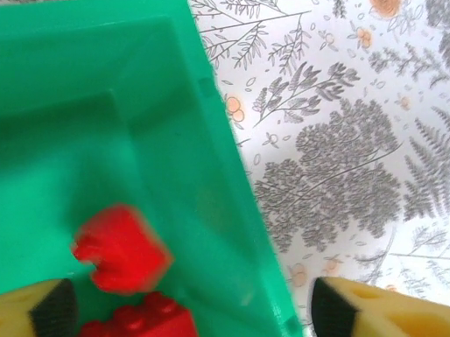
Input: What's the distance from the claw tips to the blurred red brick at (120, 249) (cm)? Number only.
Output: 5.1
